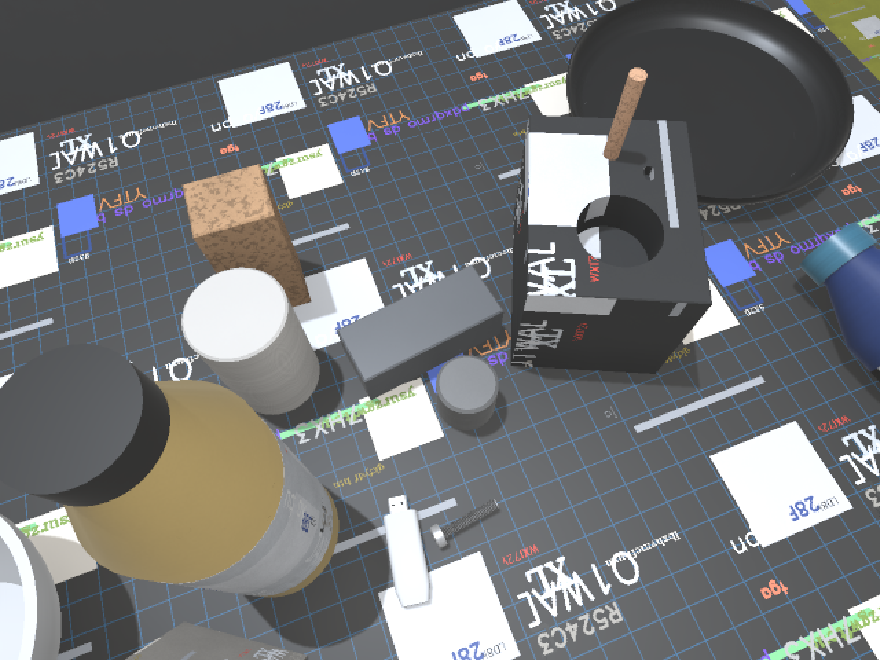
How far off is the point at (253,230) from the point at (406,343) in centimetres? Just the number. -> 8.0
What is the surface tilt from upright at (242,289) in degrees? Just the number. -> 90
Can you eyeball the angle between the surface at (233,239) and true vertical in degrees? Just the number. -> 0
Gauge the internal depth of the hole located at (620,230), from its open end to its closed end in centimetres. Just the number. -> 2.2
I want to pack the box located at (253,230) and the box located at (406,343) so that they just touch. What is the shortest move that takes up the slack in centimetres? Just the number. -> 3.3
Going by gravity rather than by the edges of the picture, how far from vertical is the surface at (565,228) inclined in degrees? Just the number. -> 90
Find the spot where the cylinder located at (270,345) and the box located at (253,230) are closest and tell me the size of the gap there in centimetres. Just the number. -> 1.2
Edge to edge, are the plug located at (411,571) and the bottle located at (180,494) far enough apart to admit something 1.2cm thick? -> yes
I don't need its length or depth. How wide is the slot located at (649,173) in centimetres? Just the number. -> 0.4
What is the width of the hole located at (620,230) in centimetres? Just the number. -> 3.4
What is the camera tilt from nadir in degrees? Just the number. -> 26
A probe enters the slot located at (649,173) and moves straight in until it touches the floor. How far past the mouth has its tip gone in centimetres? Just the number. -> 0.5
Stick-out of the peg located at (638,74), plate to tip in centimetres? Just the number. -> 4.2
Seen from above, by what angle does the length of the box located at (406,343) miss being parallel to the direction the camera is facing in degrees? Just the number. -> 63
